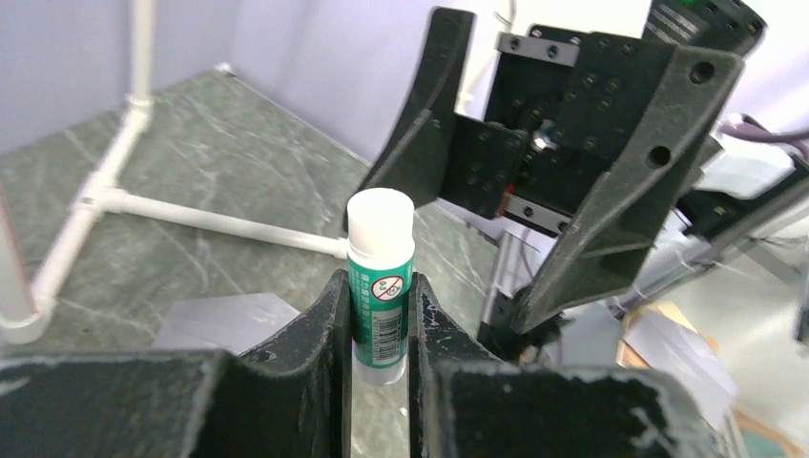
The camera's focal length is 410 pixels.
depth to the round white cap: 11 cm
